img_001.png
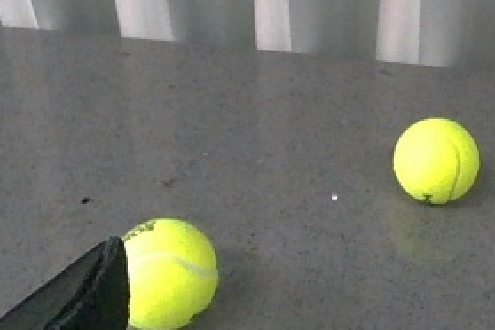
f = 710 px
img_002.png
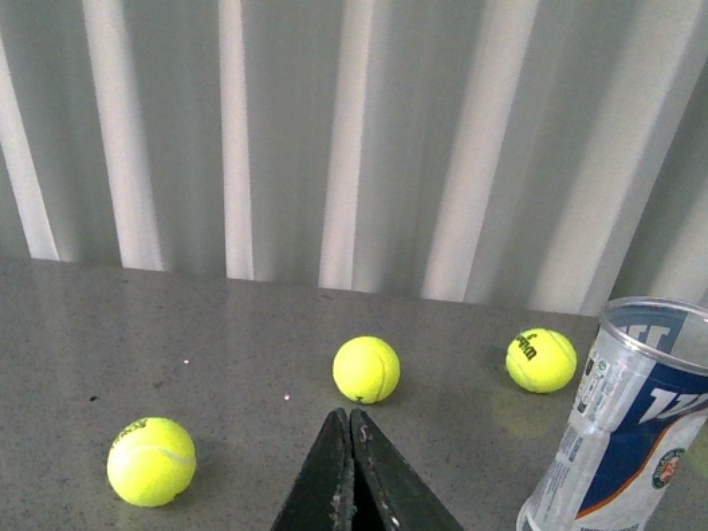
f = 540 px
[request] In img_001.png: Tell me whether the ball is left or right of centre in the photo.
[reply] right
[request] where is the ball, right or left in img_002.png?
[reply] left
